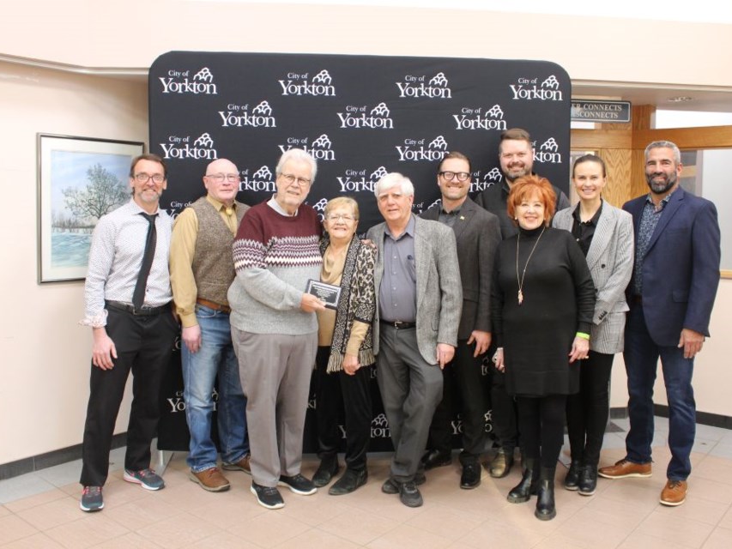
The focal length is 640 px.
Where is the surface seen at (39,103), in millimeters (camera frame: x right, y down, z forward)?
(-1923, -1010, 3827)

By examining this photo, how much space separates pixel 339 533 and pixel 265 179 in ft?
6.77

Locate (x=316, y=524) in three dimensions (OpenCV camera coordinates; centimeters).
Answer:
(-24, 122, 315)

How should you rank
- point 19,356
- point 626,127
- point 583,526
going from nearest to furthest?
1. point 583,526
2. point 19,356
3. point 626,127

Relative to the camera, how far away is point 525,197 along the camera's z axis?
124 inches

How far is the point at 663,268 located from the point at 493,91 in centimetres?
149

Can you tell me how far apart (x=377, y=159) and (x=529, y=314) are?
1425 millimetres

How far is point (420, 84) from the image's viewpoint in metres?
3.95

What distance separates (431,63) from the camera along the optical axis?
3.95 m

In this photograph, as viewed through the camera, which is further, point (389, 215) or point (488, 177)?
point (488, 177)

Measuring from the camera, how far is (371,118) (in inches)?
155

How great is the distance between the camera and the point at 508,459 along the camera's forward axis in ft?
12.4

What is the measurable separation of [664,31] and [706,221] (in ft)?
5.83

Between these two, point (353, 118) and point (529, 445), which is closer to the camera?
point (529, 445)

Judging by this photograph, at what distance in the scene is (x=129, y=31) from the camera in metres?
3.93

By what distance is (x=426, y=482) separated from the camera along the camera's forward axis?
366cm

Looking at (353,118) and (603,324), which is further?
(353,118)

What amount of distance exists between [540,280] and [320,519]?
5.27 ft

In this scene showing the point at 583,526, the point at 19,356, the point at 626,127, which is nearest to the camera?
the point at 583,526

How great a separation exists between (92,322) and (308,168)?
4.34ft

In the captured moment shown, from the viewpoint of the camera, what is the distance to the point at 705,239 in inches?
128

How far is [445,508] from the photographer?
3333 mm

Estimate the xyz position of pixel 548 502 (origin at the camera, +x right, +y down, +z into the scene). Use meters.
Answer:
(0.91, 1.14, 3.19)
